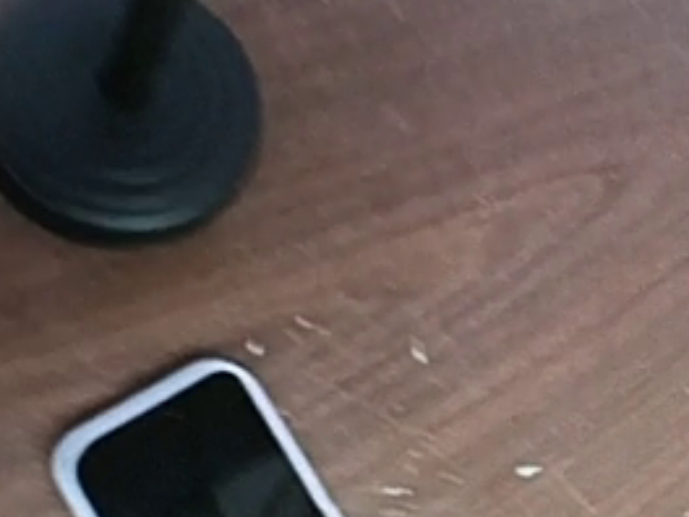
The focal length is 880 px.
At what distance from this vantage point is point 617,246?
40.5 cm

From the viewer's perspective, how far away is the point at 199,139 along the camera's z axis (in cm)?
32.0

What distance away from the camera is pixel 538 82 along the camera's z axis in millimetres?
417

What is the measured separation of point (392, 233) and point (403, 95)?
0.215 feet

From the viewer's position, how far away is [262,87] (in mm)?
356

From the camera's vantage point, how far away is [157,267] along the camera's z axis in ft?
1.040

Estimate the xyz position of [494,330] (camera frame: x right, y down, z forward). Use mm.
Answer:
(63, 30, 365)

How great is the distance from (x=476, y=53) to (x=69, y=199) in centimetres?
20.8

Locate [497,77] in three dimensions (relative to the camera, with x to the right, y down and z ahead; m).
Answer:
(0.073, -0.084, 0.407)

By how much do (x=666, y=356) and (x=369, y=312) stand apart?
0.506ft

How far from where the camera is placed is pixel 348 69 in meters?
0.375

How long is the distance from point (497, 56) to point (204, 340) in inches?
7.92

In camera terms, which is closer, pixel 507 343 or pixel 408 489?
pixel 408 489

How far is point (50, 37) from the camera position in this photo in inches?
12.15

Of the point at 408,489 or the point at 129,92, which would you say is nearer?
the point at 129,92

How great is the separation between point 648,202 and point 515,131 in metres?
0.082

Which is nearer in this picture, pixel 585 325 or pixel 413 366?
pixel 413 366

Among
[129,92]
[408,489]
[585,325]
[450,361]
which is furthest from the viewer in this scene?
[585,325]

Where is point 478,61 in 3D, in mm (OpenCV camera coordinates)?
(64, -92, 406)

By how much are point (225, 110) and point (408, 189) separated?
8.7cm

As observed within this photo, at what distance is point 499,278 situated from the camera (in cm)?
37.3

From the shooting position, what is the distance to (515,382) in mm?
362

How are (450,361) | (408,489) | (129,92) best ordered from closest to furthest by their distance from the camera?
(129,92), (408,489), (450,361)
